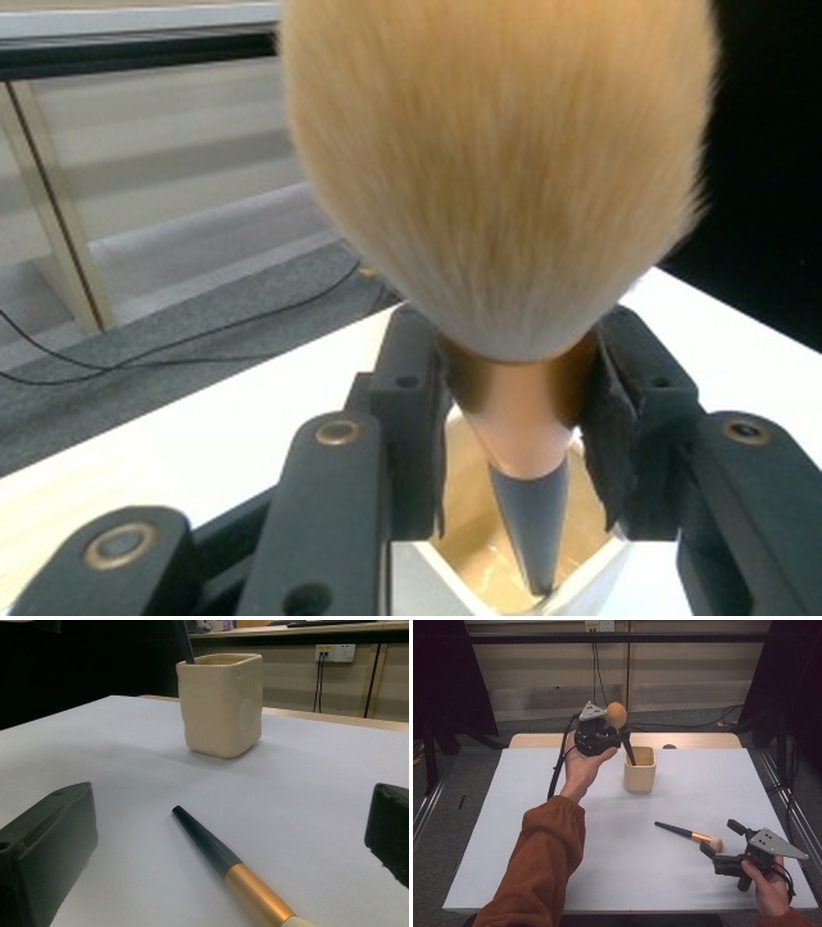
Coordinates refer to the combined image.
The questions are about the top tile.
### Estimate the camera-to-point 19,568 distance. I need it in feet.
1.0 ft

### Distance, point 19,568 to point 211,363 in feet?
3.7 ft

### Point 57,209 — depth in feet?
4.0 ft

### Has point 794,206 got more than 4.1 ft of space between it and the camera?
no

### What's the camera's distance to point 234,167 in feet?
4.7 ft

